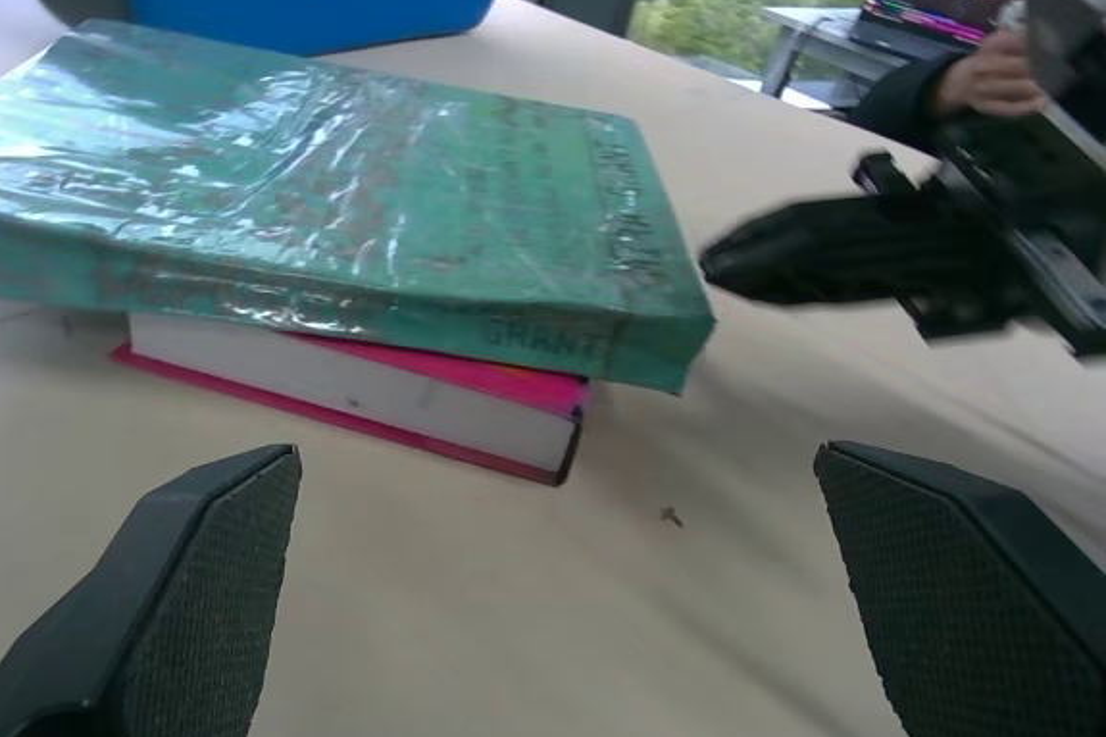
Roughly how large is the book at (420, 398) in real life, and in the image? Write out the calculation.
Real span ≈ 13.6 cm
Opposite edges: (130, 334), (579, 434)
Span in pixels = √((579 − 130)² + (434 − 334)²) = 460 px
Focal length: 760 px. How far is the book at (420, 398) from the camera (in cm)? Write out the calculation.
Distance from the camera = focal length × real span / span in pixels = 760 × 13.6 / 460 = 22.5 cm
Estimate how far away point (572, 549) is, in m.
0.206
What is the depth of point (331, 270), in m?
0.206
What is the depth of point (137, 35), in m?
0.305
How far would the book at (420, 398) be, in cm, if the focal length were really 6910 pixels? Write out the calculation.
Distance from the camera = focal length × real span / span in pixels = 6910 × 13.6 / 460 = 204.3 cm
